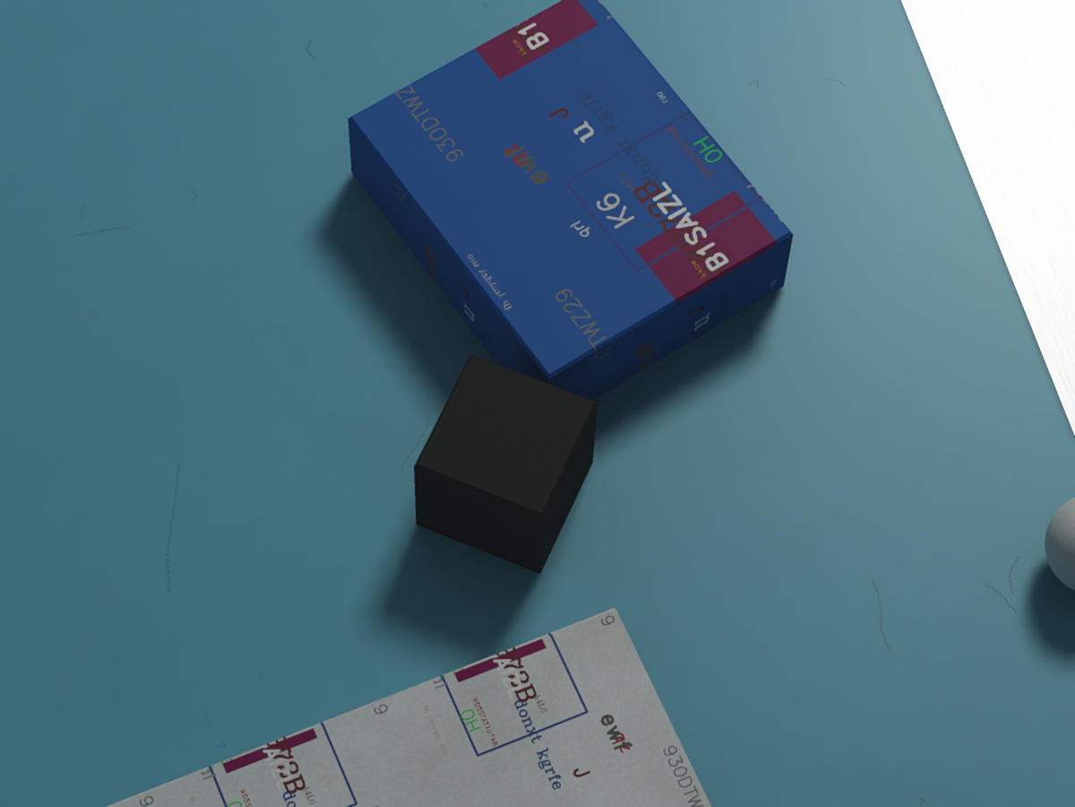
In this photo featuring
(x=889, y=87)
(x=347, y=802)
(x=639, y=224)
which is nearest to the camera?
(x=347, y=802)

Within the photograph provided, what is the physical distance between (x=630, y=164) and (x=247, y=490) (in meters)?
0.129

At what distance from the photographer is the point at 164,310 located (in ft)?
2.594

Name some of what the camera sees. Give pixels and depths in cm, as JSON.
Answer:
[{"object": "block", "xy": [504, 463], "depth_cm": 73.4}]

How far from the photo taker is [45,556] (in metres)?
0.757

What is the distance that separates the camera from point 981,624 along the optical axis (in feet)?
2.472

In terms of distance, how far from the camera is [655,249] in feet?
2.524

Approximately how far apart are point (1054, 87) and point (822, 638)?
0.179 meters

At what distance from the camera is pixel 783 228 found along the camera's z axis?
2.536 feet

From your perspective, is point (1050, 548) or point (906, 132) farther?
point (906, 132)

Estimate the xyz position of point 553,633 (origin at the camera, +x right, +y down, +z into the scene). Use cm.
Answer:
(0.4, 5.6, 74.0)

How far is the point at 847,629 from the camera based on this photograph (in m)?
0.752

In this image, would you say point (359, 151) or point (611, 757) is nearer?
point (611, 757)

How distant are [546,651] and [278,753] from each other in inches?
2.74

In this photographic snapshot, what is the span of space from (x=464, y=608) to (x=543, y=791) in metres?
0.056

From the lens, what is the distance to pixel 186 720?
738 mm

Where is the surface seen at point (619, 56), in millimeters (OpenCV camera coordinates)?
(22, -92, 797)

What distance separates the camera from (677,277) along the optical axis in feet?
2.512
